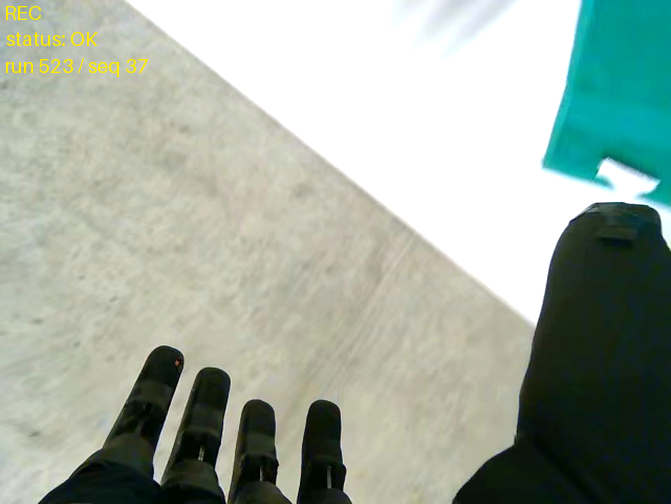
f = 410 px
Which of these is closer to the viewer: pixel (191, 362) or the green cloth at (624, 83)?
green cloth at (624, 83)

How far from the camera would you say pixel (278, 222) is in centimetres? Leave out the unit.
66.9

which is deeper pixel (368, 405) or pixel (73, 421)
pixel (368, 405)

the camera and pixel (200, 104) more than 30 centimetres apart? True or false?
True

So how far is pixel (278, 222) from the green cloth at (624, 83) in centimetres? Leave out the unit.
48.6

